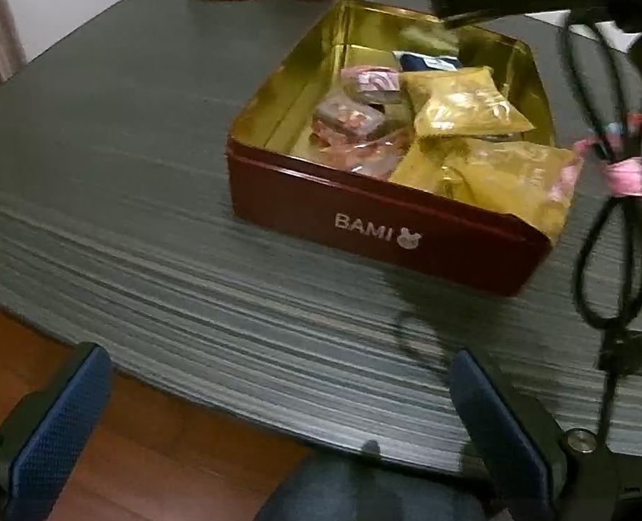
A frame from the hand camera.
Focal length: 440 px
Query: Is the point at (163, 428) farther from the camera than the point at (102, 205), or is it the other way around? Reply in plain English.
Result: The point at (163, 428) is more distant.
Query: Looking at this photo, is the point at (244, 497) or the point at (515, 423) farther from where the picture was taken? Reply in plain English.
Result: The point at (244, 497).
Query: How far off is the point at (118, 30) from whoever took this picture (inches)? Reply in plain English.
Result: Somewhere near 15.4 inches.
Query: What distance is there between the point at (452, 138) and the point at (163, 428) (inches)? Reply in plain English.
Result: That's roughly 26.1 inches.
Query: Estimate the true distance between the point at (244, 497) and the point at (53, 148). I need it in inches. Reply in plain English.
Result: Roughly 23.4 inches in a straight line.
